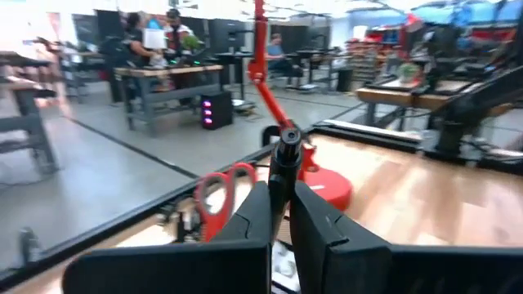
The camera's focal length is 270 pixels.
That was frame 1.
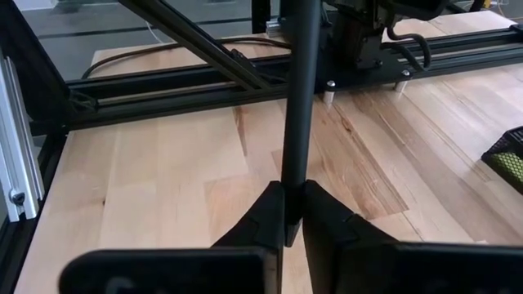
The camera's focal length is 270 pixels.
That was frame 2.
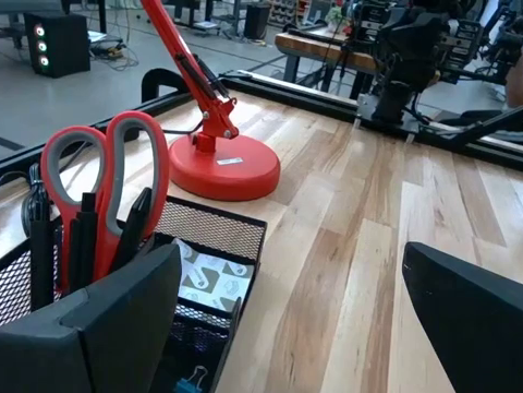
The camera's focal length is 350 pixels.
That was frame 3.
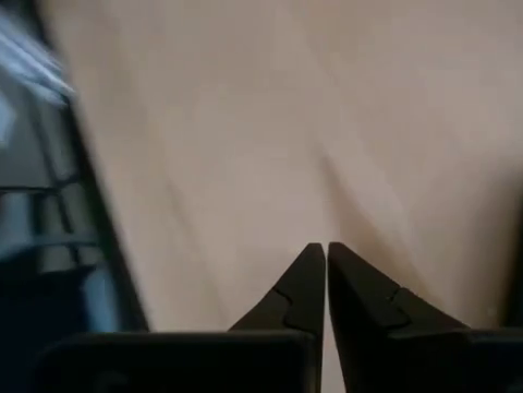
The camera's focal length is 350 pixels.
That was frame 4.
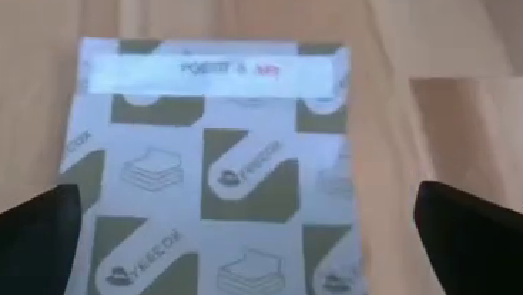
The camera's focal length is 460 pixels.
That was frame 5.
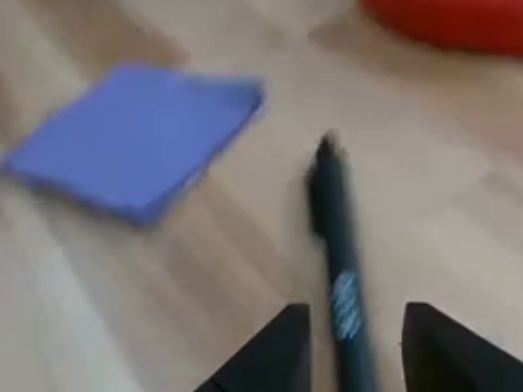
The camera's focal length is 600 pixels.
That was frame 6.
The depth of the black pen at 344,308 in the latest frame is 15 centimetres.
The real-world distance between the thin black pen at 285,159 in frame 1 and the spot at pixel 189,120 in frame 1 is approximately 439 centimetres.
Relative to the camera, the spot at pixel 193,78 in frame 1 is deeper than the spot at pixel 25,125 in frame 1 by 156 centimetres.
